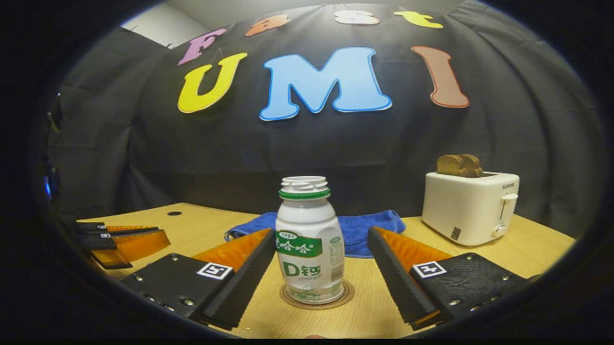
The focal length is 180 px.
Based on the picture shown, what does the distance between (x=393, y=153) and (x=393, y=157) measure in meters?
0.012

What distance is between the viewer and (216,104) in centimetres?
54.6

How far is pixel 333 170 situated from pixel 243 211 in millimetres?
328

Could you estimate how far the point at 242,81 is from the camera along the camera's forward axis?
0.505 m

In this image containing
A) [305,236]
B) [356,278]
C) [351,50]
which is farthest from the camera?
[351,50]

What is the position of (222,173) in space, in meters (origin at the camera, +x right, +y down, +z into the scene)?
(-0.286, 0.006, 0.561)

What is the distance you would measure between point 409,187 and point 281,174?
0.347m

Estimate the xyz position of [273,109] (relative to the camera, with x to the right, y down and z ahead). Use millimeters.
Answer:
(-97, -205, 481)

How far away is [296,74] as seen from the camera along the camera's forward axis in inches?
17.71

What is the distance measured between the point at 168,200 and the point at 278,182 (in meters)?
0.588

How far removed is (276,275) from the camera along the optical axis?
22.4 cm

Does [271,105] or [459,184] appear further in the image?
[271,105]

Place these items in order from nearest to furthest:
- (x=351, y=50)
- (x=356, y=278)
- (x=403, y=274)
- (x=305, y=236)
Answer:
(x=403, y=274) → (x=305, y=236) → (x=356, y=278) → (x=351, y=50)

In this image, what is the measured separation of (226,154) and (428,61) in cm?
75.2

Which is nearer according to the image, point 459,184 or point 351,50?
point 459,184

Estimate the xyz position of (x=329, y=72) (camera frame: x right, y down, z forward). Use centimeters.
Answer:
(6.1, -31.9, 42.3)

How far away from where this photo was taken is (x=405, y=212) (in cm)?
41.6

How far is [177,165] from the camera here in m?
0.610

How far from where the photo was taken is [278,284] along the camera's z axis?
20.1 centimetres

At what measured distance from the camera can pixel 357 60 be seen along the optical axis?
395mm

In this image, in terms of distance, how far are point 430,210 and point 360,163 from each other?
222 mm

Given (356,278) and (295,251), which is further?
(356,278)

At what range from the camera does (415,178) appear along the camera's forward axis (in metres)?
0.400
